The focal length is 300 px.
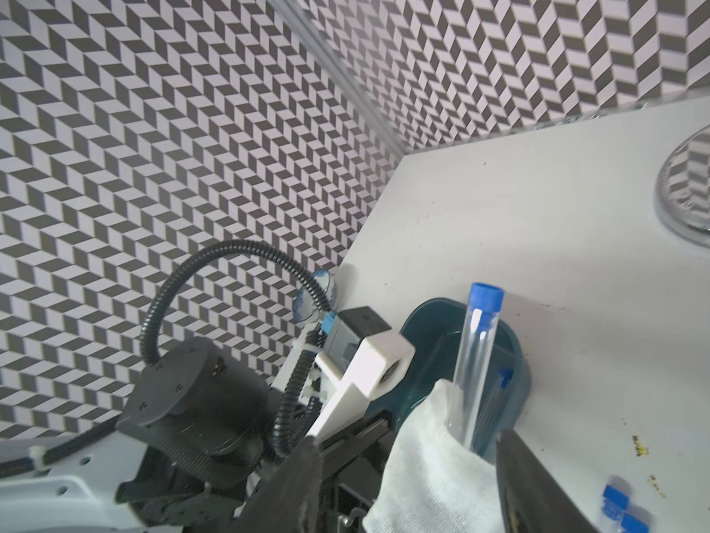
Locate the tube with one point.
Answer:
[472,360]

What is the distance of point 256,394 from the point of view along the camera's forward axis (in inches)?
8.49

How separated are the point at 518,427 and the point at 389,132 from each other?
2.174 feet

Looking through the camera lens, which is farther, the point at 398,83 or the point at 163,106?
the point at 398,83

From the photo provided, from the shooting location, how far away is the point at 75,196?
0.524 metres

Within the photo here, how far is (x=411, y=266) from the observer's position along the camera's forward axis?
53.1 centimetres

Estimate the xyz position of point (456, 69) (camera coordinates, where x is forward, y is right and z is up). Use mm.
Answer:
(509, 178, 316)

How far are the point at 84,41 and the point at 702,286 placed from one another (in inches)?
32.48

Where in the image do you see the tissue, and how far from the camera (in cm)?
(434, 461), 13.8 cm

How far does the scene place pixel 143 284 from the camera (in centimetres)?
58.6

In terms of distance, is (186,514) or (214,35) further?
(214,35)

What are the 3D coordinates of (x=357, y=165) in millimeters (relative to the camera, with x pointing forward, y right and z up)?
(758, 14, 233)

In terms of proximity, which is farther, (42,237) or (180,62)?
(180,62)

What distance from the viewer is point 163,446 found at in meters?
0.188

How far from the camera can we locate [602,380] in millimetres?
251

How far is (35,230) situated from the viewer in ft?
1.672

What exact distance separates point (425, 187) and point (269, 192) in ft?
1.097

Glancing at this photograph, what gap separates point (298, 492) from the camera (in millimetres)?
70

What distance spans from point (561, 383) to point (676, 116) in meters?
0.341
